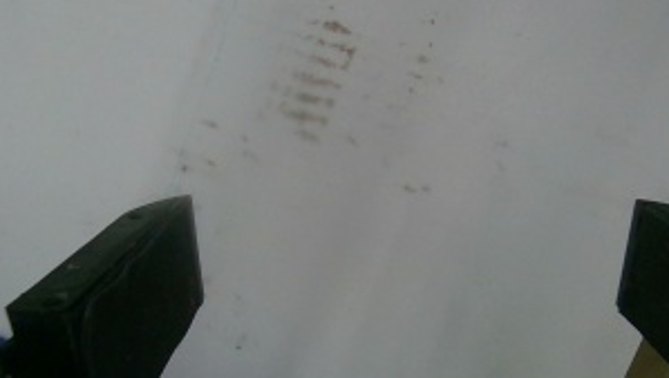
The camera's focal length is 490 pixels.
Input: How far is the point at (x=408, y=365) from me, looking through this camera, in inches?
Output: 11.5 in
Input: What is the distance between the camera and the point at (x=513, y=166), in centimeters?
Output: 27.8 cm
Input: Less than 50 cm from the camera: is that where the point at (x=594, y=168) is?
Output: yep
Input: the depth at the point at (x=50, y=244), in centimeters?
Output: 31.4 cm
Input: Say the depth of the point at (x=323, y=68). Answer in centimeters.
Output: 28.8 cm
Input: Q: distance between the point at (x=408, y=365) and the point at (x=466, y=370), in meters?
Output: 0.035 m
